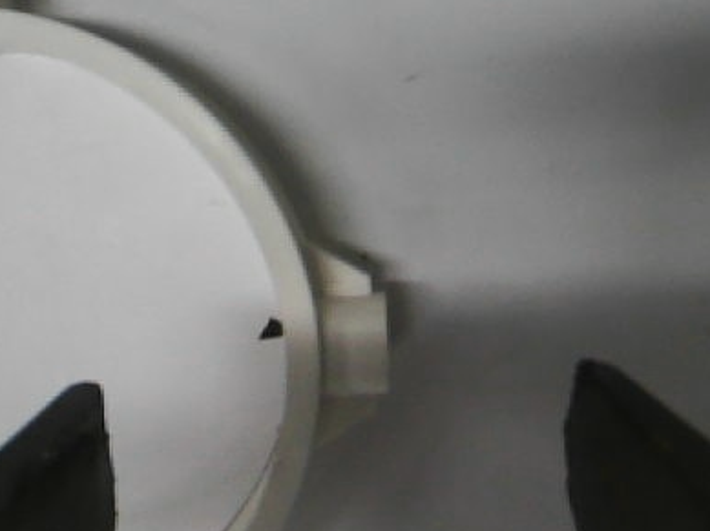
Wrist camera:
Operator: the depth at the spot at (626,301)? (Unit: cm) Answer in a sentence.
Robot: The camera sees the spot at (626,301) at a depth of 17.0 cm.
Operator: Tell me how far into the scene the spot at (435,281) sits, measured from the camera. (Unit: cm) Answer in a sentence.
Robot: The camera is separated from the spot at (435,281) by 16.9 cm.
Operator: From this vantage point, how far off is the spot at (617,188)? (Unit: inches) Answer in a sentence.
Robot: Measured from the camera, the spot at (617,188) is 6.6 in away.
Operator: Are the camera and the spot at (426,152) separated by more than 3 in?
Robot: Yep
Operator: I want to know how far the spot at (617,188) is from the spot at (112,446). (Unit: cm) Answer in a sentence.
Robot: The actual distance between the spot at (617,188) and the spot at (112,446) is close to 10.6 cm.
